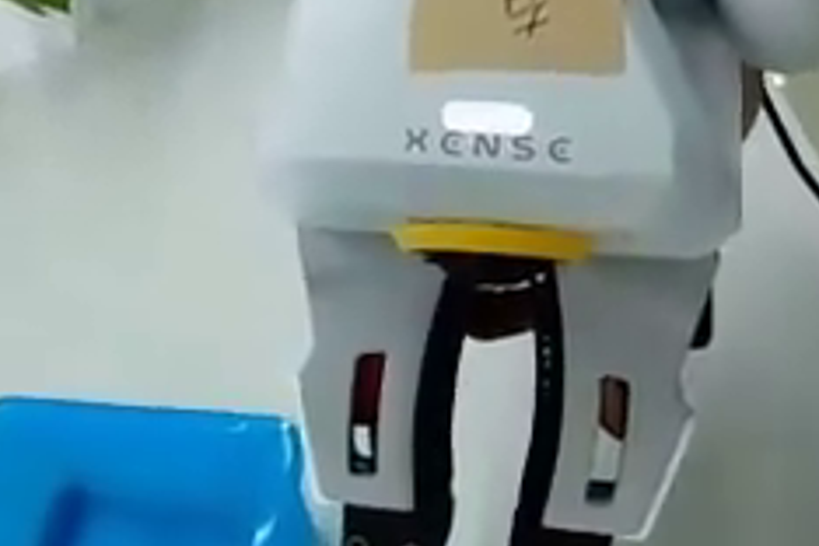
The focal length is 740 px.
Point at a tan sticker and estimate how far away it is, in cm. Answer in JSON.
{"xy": [488, 15], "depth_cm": 8.9}
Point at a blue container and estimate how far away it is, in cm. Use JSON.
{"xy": [82, 516], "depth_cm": 24.5}
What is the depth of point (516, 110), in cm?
8.7
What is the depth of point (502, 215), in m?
0.093
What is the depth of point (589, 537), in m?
0.151
